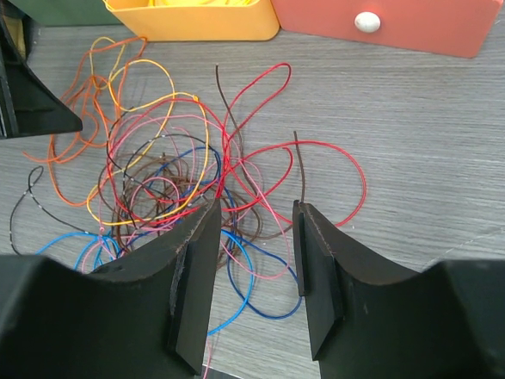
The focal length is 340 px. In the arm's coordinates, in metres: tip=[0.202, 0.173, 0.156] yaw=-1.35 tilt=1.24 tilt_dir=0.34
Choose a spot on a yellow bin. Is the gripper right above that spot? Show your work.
Yellow bin: pixel (217, 21)
Spot straight below the gripper: (315, 249)
Gap right in the image ≈ -0.078 m
Gap up in the image ≈ 0.219 m
Image right, in the arm's axes = (cos(yaw), sin(yaw)) = (cos(-1.35), sin(-1.35)) = (0.219, -0.976)
Image up, in the arm's axes = (-sin(yaw), cos(yaw)) = (0.976, 0.219)
Move = gap right × image right + gap up × image up = -0.078 × (0.219, -0.976) + 0.219 × (0.976, 0.219) = (0.197, 0.124) m
Goal = tip + move = (0.202, 0.173) + (0.197, 0.124) = (0.399, 0.297) m
Length of the move = √(0.197² + 0.124²) = 0.233 m
Lined up (within 0.02 m)? 0.233 ≥ 0.02, so no
